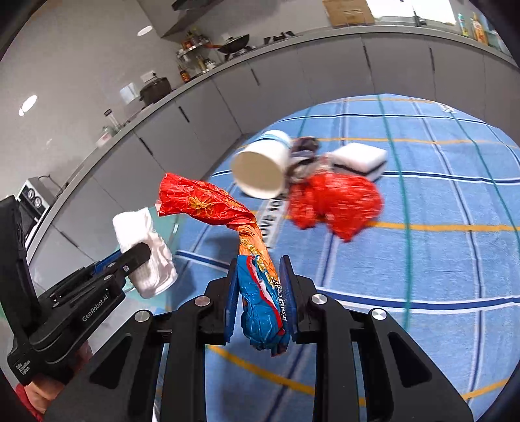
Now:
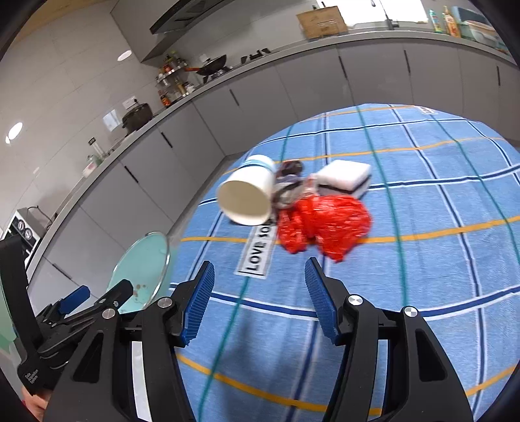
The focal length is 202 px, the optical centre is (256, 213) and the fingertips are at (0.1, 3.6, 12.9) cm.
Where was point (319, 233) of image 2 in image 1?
[329, 210]
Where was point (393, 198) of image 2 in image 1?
[405, 187]
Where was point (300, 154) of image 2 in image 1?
[317, 134]
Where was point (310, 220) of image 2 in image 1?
[322, 196]
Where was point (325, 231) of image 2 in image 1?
[336, 209]
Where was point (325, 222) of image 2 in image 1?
[337, 200]
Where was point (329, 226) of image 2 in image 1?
[340, 203]
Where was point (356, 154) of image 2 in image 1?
[373, 140]
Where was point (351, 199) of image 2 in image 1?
[365, 180]
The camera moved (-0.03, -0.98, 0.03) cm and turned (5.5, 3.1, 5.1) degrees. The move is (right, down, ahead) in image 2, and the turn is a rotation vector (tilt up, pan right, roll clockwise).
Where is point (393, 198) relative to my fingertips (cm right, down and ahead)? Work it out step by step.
In image 1: (405, 187)
Lens distortion: too large to triangulate
Estimated depth ≈ 19.6 cm
Right of the camera ≈ 15.9 cm
Down from the camera ≈ -1.8 cm
From the fingertips = (right, down, depth) - fingertips = (15.9, -1.8, 19.6) - (0.1, 3.6, 12.9) = (15.8, -5.4, 6.7) cm
Between the fingers? no
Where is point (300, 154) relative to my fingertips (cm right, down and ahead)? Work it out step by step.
In image 1: (317, 134)
Lens distortion: small
Without the rotation = (317, 134) rotated by (-5.5, -3.1, -5.1) degrees = (297, 152)
Disparity in x = 297 - 300 = -3 px, too small to triangulate
Estimated depth ≈ 33.2 cm
Right of the camera ≈ 7.6 cm
Down from the camera ≈ -10.2 cm
From the fingertips = (right, down, depth) - fingertips = (7.6, -10.2, 33.2) - (0.1, 3.6, 12.9) = (7.5, -13.8, 20.3) cm
Between the fingers? no
